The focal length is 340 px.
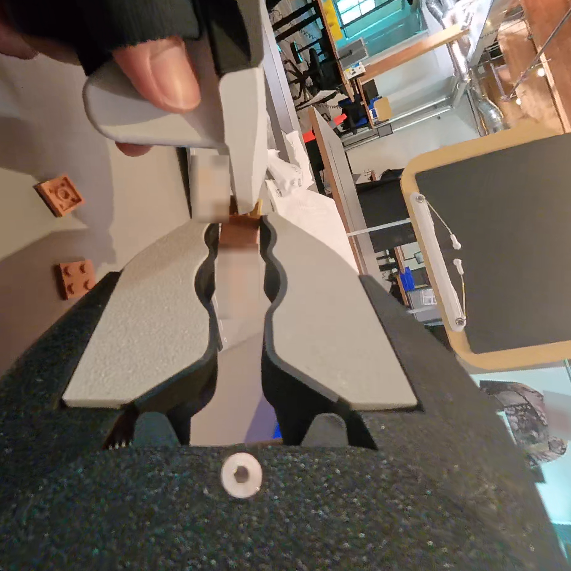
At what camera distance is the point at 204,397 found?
0.078 m

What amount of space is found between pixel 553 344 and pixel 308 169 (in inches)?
16.40

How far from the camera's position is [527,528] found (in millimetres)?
59

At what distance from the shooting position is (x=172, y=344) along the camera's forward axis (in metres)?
0.074

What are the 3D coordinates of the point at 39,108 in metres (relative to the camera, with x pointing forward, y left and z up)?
(0.138, 0.118, 0.084)

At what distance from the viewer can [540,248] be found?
544 mm

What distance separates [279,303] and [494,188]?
57.9cm

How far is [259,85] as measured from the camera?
103 mm

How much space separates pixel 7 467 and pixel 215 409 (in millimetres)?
179

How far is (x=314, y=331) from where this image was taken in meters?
0.081

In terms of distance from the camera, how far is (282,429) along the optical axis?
29.0cm

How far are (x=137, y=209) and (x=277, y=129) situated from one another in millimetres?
374

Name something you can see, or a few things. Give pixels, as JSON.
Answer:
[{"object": "brown brick", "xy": [238, 234]}]

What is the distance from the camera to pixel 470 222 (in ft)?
1.807

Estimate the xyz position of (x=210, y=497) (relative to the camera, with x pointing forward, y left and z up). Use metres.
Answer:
(0.051, 0.011, -0.029)
